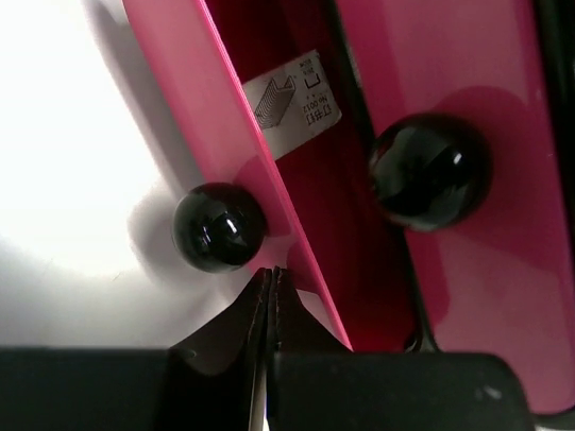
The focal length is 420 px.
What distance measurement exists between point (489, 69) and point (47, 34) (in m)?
0.14

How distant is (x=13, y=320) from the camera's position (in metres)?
0.13

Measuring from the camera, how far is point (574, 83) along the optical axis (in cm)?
8.2

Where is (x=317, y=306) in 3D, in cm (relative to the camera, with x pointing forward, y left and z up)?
(13.0, -0.9, -2.9)

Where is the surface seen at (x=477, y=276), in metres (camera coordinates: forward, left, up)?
(0.121, -0.056, -0.018)

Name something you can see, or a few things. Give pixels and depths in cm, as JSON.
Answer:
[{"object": "lowest drawer", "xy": [227, 109], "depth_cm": 11.9}, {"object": "white printed label", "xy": [291, 103], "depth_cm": 16.5}]

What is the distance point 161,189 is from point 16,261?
5.4 centimetres

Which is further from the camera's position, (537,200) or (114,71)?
(114,71)

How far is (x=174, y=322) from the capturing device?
16.5 centimetres

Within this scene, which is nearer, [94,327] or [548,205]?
[548,205]

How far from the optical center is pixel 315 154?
0.584 ft

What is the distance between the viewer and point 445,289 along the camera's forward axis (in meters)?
0.13

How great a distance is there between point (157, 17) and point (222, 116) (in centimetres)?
3.6

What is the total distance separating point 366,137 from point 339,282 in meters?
0.08

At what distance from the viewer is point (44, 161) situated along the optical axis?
0.454 ft

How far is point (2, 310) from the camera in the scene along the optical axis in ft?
0.43

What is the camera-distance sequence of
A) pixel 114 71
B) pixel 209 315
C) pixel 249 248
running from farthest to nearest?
1. pixel 209 315
2. pixel 114 71
3. pixel 249 248

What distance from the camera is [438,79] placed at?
103 mm
